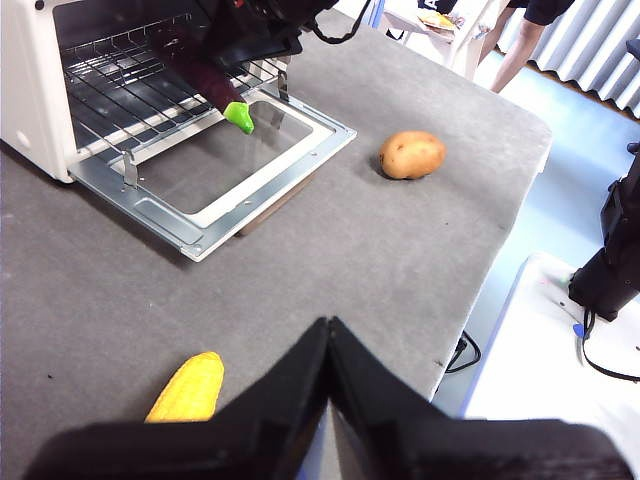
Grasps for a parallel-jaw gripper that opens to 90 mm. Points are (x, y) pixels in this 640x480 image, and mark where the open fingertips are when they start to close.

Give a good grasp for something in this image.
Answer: [[377, 143], [436, 176]]

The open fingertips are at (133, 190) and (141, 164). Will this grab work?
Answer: Yes

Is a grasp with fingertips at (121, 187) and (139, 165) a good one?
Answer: Yes

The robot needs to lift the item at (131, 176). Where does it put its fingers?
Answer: [[121, 184], [140, 168]]

